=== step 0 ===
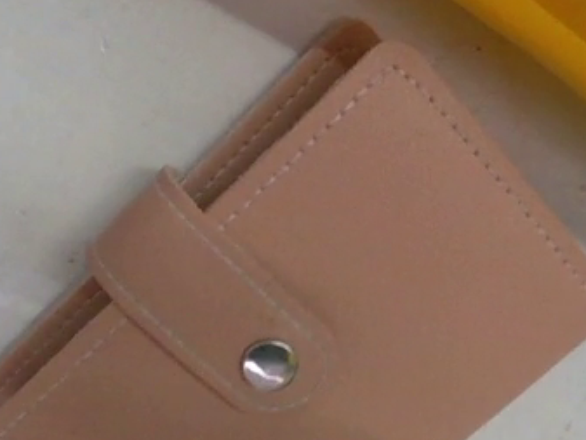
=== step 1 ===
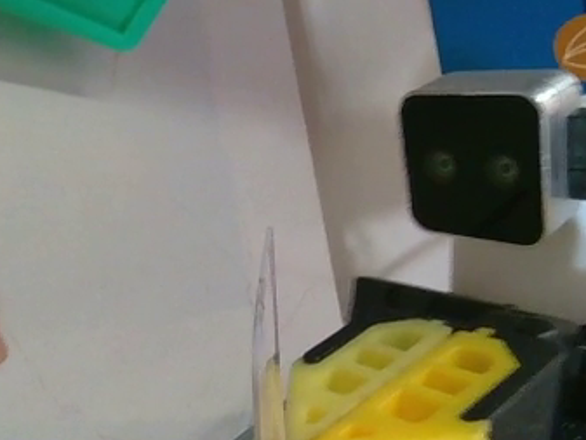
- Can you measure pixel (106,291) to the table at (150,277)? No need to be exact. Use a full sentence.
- Measured in 3D, the distance from pixel (106,291) to the table at (150,277) is 4 cm.
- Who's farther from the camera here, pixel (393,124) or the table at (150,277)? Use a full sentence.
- When pixel (393,124) and the table at (150,277) are compared by camera distance, the farther is pixel (393,124).
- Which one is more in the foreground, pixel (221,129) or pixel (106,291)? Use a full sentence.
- In this photo, of pixel (221,129) and pixel (106,291), the one closer to the camera is pixel (106,291).
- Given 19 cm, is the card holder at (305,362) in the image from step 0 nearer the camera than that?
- Yes
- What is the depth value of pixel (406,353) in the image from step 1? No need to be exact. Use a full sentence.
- The image puts pixel (406,353) in the image from step 1 at a depth of 16 cm.
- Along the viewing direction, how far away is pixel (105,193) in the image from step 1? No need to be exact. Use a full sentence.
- By my estimate, pixel (105,193) in the image from step 1 is 34 cm from the camera.
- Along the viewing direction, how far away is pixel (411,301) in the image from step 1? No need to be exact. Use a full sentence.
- In camera coordinates, pixel (411,301) in the image from step 1 has a depth of 20 cm.
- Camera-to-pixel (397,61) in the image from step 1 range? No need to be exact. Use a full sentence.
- Seen from the camera, pixel (397,61) in the image from step 1 lies at a depth of 71 cm.
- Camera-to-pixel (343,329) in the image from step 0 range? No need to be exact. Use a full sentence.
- Seen from the camera, pixel (343,329) in the image from step 0 lies at a depth of 12 cm.
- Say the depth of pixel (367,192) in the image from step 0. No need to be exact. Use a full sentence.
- The distance between the camera and pixel (367,192) in the image from step 0 comes out to 12 cm.
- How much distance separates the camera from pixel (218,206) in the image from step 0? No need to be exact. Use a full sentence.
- Along the camera's viewing axis, pixel (218,206) in the image from step 0 is 11 cm out.
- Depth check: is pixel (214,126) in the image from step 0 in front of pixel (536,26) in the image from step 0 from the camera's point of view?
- No
